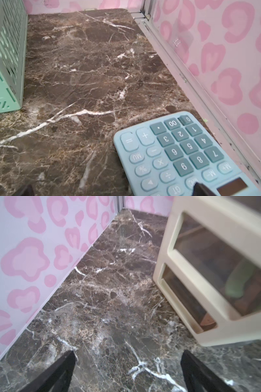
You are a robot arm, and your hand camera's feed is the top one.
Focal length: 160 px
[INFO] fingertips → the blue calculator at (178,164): 0.111 m
